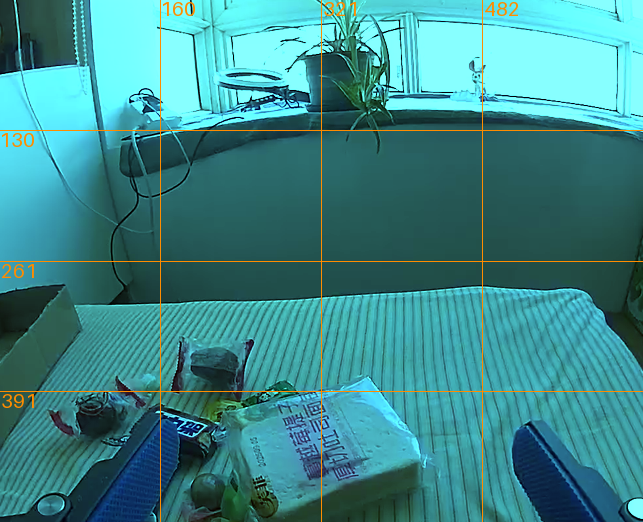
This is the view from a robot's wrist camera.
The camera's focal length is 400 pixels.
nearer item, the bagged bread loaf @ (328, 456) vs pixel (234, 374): bagged bread loaf @ (328, 456)
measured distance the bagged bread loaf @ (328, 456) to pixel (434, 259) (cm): 60.2
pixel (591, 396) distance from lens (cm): 26.3
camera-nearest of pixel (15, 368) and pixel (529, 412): pixel (529, 412)
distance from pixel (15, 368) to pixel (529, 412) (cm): 47.5
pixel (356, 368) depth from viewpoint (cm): 34.9
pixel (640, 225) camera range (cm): 68.1
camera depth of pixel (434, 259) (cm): 76.8
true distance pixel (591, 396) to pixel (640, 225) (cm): 66.4
